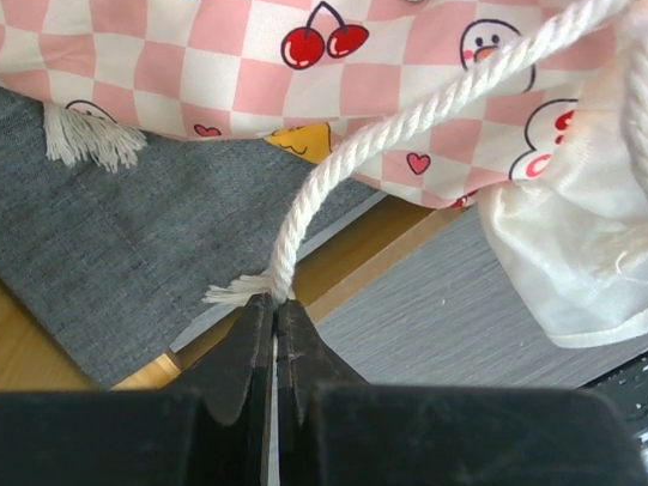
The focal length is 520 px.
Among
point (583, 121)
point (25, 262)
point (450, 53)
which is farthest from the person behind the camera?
point (25, 262)

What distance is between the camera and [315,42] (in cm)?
14.9

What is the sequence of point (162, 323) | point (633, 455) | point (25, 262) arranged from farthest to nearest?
1. point (162, 323)
2. point (25, 262)
3. point (633, 455)

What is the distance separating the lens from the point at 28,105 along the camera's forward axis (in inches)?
7.75

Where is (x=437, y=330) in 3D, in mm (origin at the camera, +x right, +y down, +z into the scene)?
(76, 60, 357)

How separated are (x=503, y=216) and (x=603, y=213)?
0.034 m

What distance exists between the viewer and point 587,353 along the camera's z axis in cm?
39.5

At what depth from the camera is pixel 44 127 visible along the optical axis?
198mm

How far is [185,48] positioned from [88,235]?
0.325 ft

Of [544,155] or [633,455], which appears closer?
[633,455]

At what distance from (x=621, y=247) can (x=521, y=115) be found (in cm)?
6.8

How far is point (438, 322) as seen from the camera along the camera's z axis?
356 mm

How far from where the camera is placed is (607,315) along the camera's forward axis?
214 millimetres

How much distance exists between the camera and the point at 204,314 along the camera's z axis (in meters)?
0.237

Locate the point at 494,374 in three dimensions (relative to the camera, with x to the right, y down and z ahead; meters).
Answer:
(0.120, 0.093, 0.378)

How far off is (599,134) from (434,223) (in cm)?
7.5

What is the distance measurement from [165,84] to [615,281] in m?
0.177

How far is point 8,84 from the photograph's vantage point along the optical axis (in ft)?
0.535

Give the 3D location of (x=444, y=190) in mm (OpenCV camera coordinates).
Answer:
(44, -19, 194)

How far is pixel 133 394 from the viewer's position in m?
0.033

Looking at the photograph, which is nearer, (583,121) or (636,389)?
(583,121)

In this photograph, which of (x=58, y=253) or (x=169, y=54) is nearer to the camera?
(x=169, y=54)

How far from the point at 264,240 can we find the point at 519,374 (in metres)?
0.242
